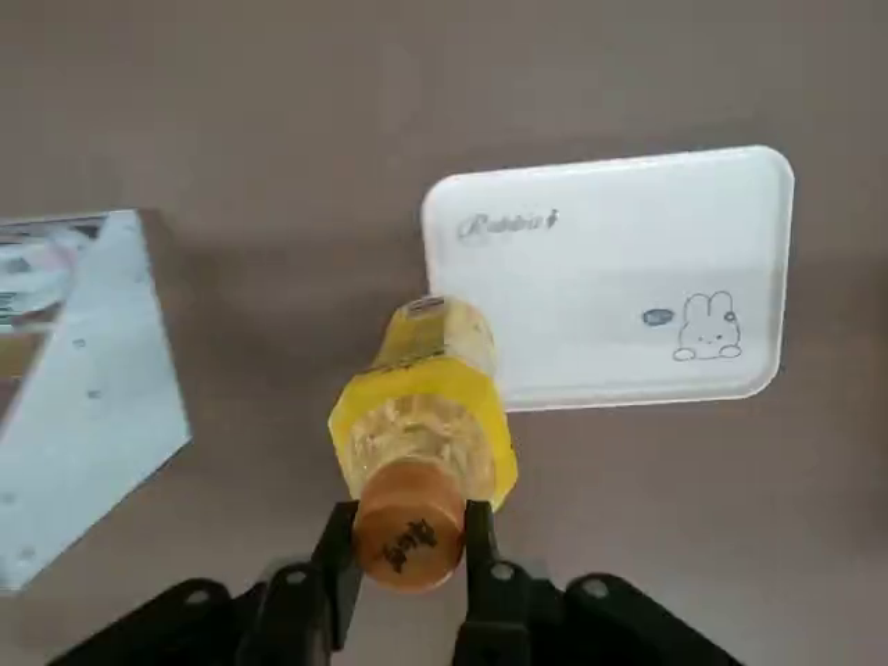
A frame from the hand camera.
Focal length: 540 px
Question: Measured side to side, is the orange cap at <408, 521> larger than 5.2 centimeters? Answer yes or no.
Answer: no

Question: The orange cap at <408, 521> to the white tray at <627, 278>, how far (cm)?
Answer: 40 centimeters

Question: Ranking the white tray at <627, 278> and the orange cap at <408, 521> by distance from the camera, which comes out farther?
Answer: the white tray

